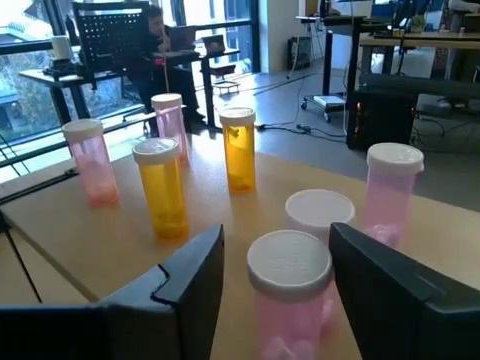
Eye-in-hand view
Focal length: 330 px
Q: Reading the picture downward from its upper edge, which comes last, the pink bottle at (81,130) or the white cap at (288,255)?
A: The white cap.
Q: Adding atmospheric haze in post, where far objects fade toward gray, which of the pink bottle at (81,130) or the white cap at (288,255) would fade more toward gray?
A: The pink bottle.
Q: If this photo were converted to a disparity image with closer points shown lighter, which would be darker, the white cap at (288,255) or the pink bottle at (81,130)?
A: The pink bottle.
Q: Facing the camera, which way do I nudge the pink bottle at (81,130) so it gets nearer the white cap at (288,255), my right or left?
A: Left.
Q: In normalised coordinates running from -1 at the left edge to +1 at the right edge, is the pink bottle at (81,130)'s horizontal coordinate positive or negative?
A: Negative.
